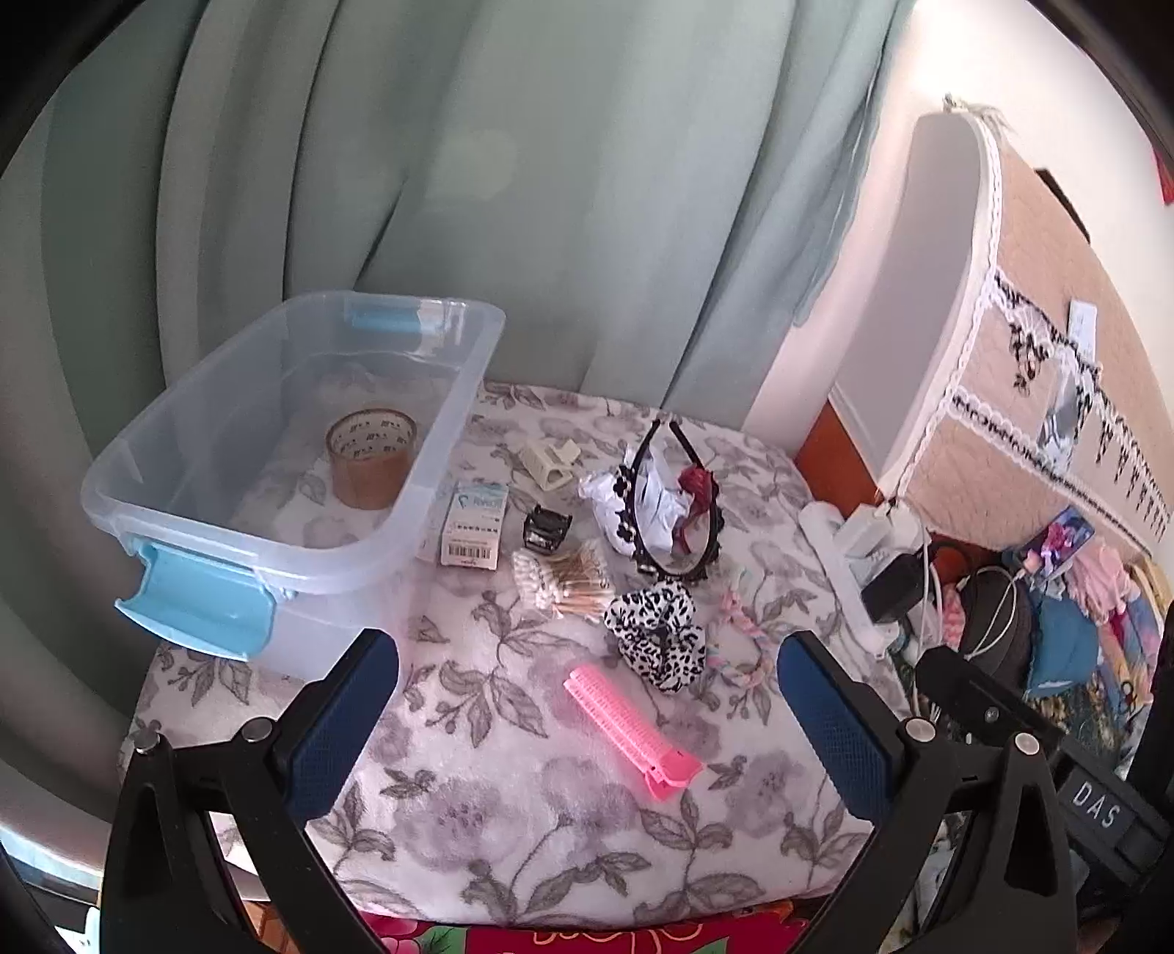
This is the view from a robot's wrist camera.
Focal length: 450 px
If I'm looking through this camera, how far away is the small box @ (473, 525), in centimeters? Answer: I'd say 35.1cm.
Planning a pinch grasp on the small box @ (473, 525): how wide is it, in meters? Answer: It measures about 0.047m.
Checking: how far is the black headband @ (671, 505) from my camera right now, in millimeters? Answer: 355mm or so.
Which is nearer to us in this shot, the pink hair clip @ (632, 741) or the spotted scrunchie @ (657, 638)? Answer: That would be the pink hair clip.
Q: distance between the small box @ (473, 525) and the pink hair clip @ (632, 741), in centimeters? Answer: Roughly 20.2cm.
